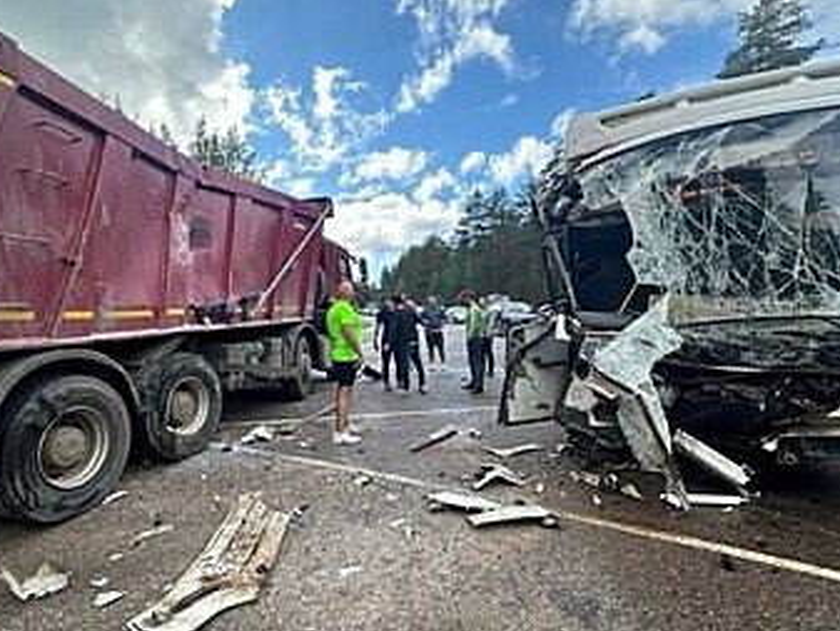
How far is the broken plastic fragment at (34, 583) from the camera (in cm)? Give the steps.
Opposite edges: (4, 584), (68, 578)
Real size ≈ 34.9 cm
Size in pixels = √((68 - 4)² + (584 - 578)²) = 64 px
Focal length ≈ 540 px
Distance from the camera = focal length × real size / size in pixels = 540 × 34.9 / 64 = 294.5 cm
